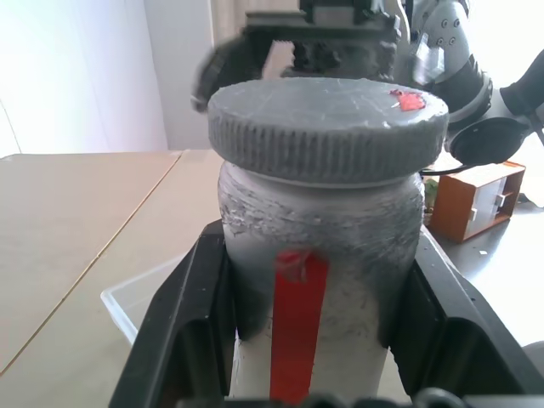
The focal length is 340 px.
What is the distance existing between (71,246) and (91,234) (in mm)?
32

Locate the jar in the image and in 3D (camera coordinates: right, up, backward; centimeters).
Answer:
[319, 256], at (0.8, -0.9, -6.0)

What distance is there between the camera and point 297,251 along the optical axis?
0.060 meters

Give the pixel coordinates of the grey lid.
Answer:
[327, 115]

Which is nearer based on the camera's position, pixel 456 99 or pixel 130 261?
pixel 456 99

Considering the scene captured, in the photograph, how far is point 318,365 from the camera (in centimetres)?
7.3

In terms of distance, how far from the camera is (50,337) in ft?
0.905

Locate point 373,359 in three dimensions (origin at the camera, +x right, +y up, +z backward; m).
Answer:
(0.023, -0.036, -0.077)

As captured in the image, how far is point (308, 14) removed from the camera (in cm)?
15.0

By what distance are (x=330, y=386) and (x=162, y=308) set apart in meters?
0.043

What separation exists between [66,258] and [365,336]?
0.399 m

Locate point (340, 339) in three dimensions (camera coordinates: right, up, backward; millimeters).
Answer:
(14, -28, -69)

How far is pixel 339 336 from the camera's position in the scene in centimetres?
6.9

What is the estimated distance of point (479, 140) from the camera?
0.960 feet

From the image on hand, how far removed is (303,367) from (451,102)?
0.273m

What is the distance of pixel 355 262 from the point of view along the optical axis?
6.1cm

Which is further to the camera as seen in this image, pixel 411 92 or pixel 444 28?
pixel 444 28

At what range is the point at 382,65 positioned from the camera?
0.518 ft

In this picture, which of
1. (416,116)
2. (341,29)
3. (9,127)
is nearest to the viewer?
(416,116)
